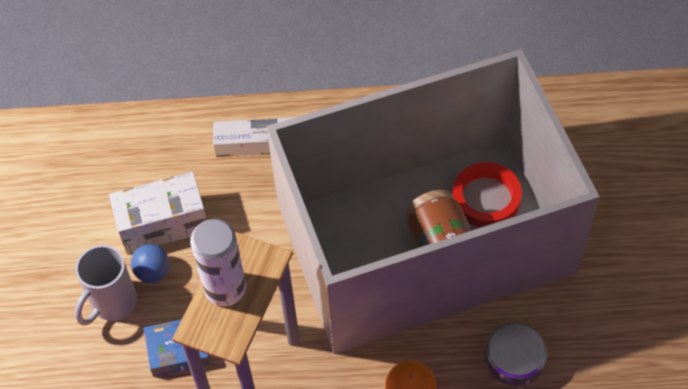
the ball seen at (149, 263) depth (from camera)	1.84 m
estimated depth of the mug seen at (107, 297)	1.79 m
the can seen at (516, 354) distance to camera	1.77 m
